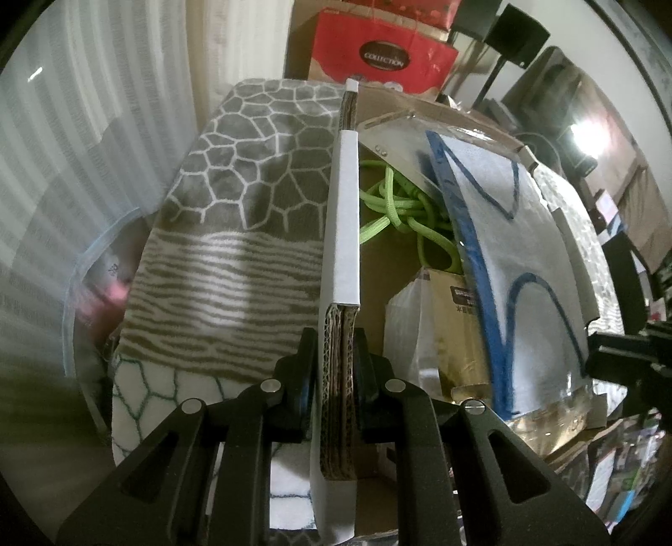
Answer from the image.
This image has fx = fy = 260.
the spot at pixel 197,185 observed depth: 167 millimetres
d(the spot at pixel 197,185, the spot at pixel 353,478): 199 millimetres
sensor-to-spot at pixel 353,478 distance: 67 millimetres
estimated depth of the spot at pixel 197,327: 128 millimetres
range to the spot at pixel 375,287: 157 millimetres
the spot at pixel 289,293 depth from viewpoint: 147 millimetres
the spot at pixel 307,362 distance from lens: 89 millimetres
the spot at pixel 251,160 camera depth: 184 millimetres
